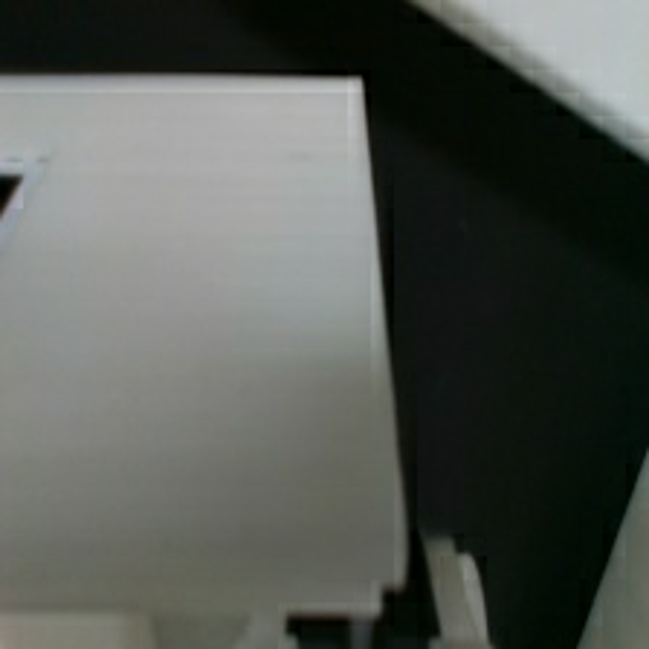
Quick one: depth of the spot at pixel [479, 91]?
Looking through the camera, the spot at pixel [479, 91] is about 5.1 in away.
Which sits further from the lens, the spot at pixel [366, 108] or the spot at pixel [543, 459]?
Of the spot at pixel [543, 459] and the spot at pixel [366, 108], the one farther from the camera is the spot at pixel [543, 459].
What distance separates the spot at pixel [491, 549] from the camera?
The distance from the camera to the spot at pixel [491, 549] is 6.1 in.
From where this photo was taken, how far away is the spot at pixel [505, 389]?
In camera coordinates, the spot at pixel [505, 389] has a depth of 5.7 in.
What's the distance to the spot at pixel [436, 117] from the camera position?
The z-distance from the camera to the spot at pixel [436, 117] is 5.1 in.
Can you estimate how far the spot at pixel [366, 108] is from the spot at pixel [543, 459]?
The estimated distance from the spot at pixel [366, 108] to the spot at pixel [543, 459] is 3.4 in.
Tell me the distance between the camera and the spot at pixel [444, 456].
Relative to the camera, the spot at pixel [444, 456] sits at a depth of 5.9 in.
